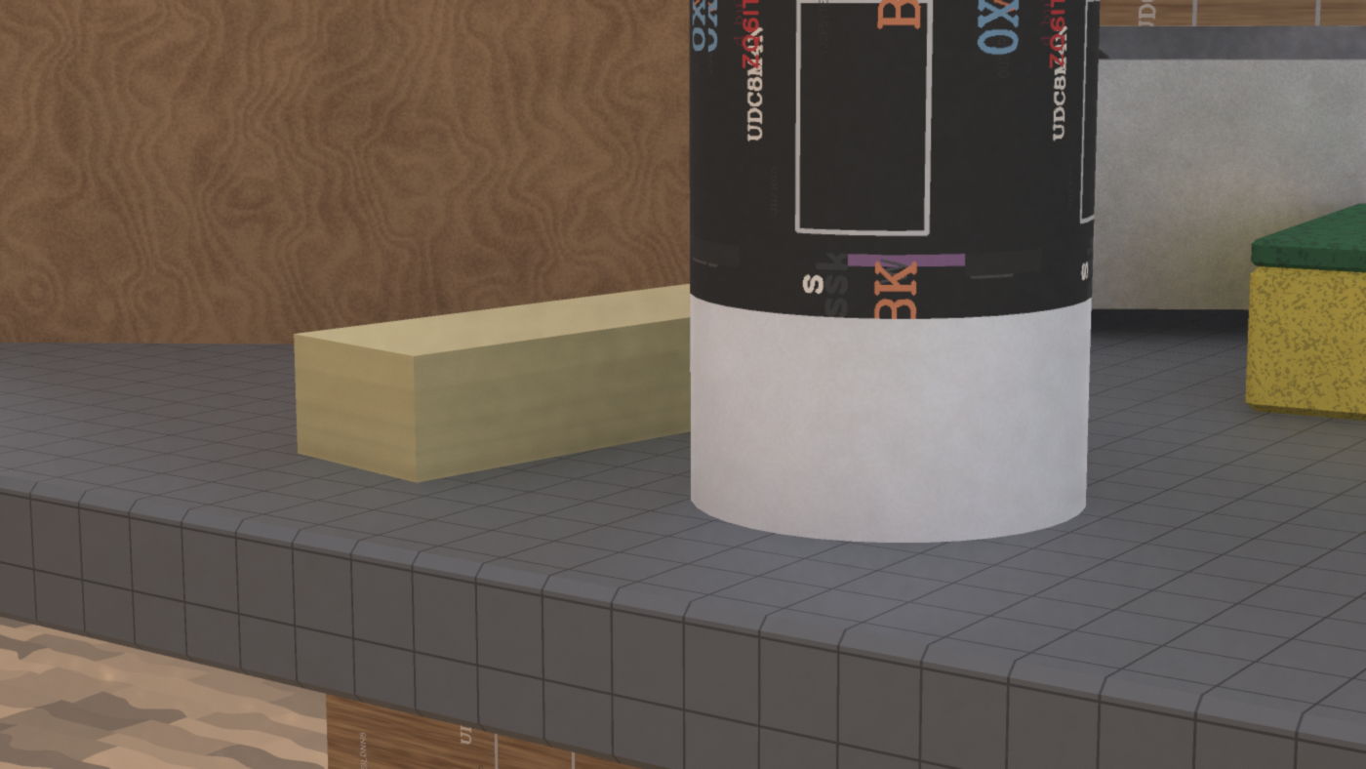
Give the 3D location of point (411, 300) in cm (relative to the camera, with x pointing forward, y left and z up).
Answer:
(63.5, 7.4, 2.3)

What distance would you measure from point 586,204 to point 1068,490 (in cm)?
23.3

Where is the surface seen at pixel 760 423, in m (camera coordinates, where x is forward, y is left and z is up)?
(0.418, -0.014, -0.007)

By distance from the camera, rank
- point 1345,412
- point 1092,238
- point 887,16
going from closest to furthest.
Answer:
point 887,16, point 1092,238, point 1345,412

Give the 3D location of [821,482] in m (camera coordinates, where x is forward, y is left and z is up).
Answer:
(0.413, -0.025, -0.017)

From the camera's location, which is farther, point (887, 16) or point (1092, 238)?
point (1092, 238)

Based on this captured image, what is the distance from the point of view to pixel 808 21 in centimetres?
40.0

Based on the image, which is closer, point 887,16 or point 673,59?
point 887,16

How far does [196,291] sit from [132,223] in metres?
0.025

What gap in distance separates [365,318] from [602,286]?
0.066 metres

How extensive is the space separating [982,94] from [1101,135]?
0.787 ft

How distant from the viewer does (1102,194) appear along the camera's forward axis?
0.634 m

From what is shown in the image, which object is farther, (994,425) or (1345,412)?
(1345,412)

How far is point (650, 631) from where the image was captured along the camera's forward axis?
0.376m

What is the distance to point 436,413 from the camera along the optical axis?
18.24 inches

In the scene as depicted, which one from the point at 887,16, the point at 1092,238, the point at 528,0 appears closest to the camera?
the point at 887,16

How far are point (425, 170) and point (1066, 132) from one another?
10.10 inches

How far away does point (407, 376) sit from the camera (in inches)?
18.10

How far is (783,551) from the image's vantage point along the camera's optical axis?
405 millimetres

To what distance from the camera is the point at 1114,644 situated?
0.348 meters

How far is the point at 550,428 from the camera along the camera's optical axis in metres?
0.485

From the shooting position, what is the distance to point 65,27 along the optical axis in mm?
628

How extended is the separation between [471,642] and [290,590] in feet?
0.142
